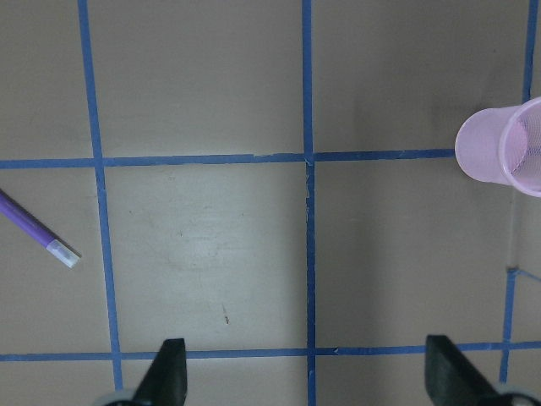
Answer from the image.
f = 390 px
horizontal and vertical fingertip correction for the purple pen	31.2 centimetres left and 1.6 centimetres up.
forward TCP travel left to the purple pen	29.0 centimetres.
